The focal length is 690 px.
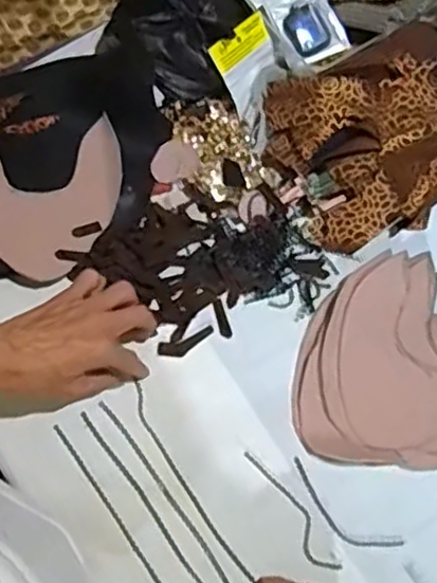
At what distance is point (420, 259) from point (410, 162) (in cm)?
10.1

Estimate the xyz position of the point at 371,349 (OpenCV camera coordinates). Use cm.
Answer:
(14.9, 5.6, 67.7)

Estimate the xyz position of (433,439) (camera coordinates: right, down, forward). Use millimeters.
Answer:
(199, 136, 651)

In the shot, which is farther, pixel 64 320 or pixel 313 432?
pixel 313 432

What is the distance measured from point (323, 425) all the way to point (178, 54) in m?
0.386

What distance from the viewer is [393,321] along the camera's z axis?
0.679 meters

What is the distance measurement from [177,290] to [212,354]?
7.2 cm

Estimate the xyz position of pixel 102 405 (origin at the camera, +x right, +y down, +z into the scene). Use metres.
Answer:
(-0.110, 0.107, 0.660)

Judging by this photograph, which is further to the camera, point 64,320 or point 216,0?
point 216,0

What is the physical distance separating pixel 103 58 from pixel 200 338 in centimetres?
31.2

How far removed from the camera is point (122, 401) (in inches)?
26.20

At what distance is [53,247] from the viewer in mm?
668

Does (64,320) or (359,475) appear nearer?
(64,320)

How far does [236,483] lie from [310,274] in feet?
0.703

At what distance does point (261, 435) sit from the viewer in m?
0.667

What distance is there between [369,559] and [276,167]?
0.381 metres

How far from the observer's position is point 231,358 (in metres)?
0.683

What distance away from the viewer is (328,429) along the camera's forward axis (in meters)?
0.664

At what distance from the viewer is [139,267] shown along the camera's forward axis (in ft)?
2.207

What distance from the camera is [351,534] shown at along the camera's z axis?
0.645 m

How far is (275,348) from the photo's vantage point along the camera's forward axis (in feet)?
2.246
